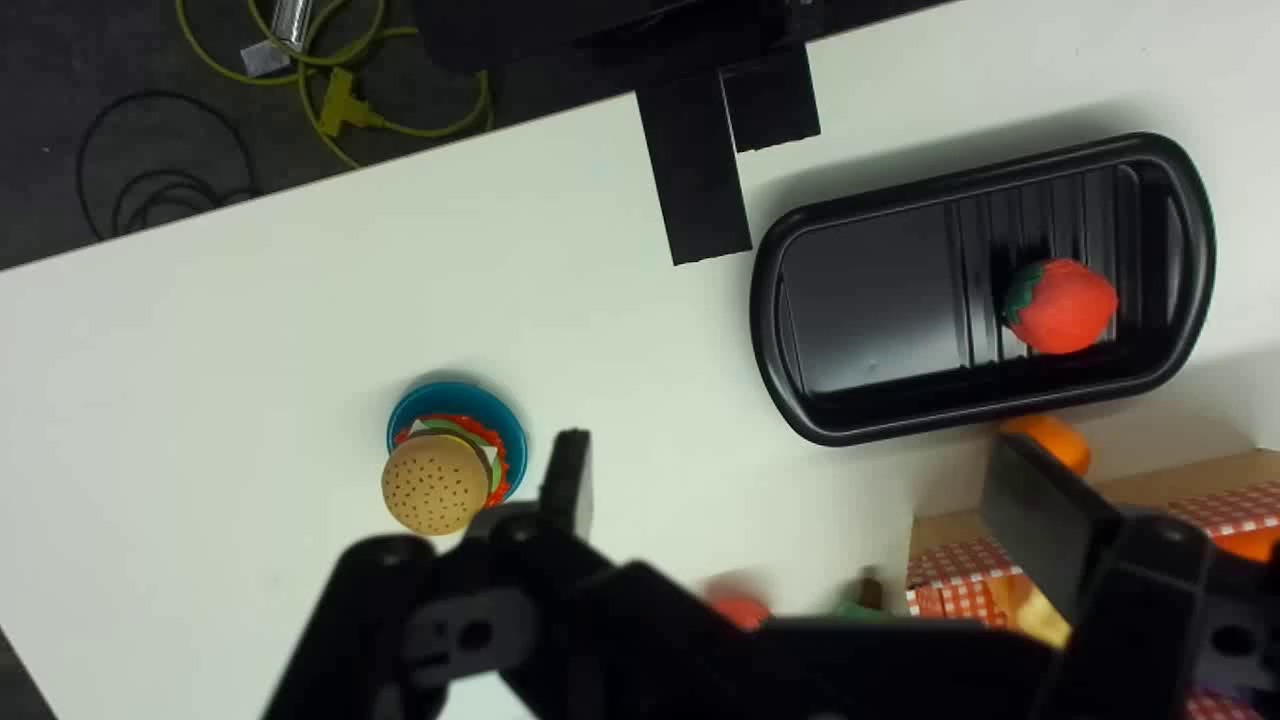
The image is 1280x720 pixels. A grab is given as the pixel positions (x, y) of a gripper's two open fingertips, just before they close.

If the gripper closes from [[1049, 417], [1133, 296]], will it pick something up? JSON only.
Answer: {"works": false, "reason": "misses"}

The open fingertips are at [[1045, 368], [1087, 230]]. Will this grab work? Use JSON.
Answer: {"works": true}

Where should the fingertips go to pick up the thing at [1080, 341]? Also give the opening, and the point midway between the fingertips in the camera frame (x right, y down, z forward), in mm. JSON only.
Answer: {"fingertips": [[1003, 349], [1089, 247]], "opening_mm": 73, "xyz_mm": [237, -36, 432]}

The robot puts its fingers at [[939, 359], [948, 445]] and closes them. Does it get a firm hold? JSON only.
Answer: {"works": true}

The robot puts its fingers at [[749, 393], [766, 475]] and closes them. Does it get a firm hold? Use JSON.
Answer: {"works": false, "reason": "misses"}

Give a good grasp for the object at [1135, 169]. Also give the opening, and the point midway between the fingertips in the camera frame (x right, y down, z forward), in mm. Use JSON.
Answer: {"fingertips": [[951, 148], [958, 219]], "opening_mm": 41, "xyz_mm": [179, -102, 422]}

